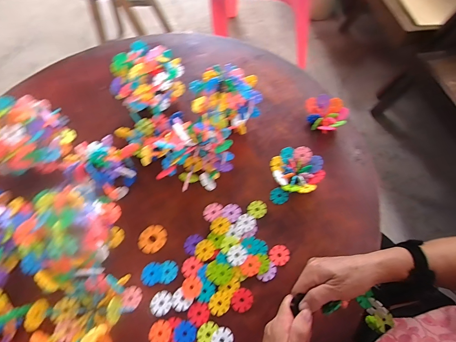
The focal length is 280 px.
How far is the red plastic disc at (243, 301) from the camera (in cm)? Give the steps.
Opposite edges: (242, 287), (242, 312)
Real span ≈ 3.9 cm
Span in pixels = 312 - 287 = 25 px
Distance from the camera = focal length · real span / span in pixels = 280 · 3.9 / 25 = 43.7 cm
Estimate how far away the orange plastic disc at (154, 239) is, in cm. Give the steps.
Opposite edges: (137, 239), (167, 239)
Real span ≈ 5.0 cm
Span in pixels = 167 - 137 = 30 px
Distance from the camera = focal length · real span / span in pixels = 280 · 5.0 / 30 = 46.7 cm
